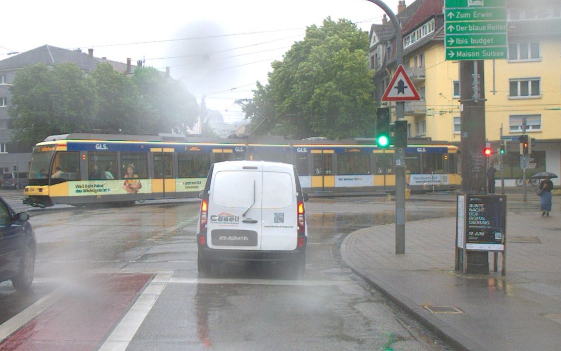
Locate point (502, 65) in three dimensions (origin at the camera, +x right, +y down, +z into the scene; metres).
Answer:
(3.63, -1.71, 11.65)

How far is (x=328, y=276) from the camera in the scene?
10.8 m

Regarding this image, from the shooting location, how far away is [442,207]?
11.8 m

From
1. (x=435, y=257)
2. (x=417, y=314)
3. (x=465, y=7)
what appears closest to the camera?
(x=417, y=314)

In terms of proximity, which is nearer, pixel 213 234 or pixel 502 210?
pixel 213 234

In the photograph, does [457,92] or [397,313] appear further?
[457,92]

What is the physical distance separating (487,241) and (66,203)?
23.2 m

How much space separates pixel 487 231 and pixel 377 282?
2.46m

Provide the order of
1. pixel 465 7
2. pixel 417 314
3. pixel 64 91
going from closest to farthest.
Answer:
pixel 417 314 → pixel 465 7 → pixel 64 91

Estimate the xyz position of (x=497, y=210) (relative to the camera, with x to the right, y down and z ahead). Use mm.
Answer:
(3558, 551, 11700)

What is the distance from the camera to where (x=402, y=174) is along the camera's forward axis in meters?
44.5

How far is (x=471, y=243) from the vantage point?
11.7m

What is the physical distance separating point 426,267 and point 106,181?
22.9 meters

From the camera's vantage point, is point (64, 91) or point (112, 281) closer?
point (112, 281)

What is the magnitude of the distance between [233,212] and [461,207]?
13.4 feet

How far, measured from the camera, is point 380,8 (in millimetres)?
11956

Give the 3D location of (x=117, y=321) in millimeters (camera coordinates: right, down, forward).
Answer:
(-1718, 1469, 7385)

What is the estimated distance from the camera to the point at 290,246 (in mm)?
10709

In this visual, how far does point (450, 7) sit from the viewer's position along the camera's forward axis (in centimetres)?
1160

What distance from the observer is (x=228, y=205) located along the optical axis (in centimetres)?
1070

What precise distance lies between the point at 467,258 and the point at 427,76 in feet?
9.74

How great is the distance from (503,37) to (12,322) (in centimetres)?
856

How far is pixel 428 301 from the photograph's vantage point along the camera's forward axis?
840 centimetres
